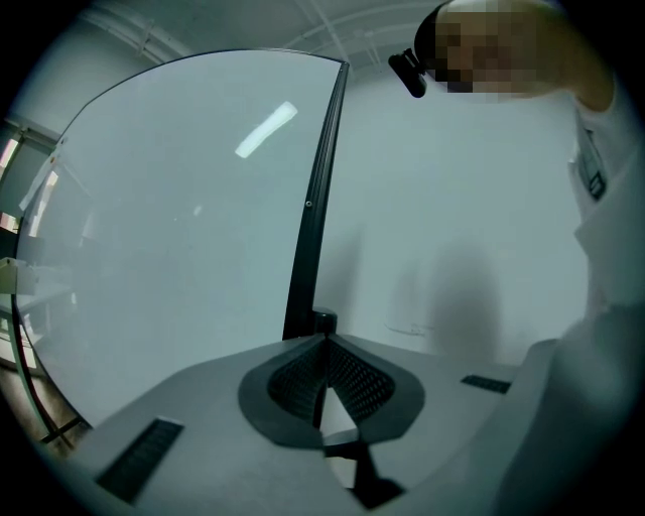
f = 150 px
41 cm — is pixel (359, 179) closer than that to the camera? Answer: no
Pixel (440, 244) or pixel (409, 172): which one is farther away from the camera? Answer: pixel (409, 172)
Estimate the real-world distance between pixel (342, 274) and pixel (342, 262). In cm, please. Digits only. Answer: 4.7
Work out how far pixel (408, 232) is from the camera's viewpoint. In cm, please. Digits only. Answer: 49.9
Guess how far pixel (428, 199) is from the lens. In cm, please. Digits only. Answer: 48.5
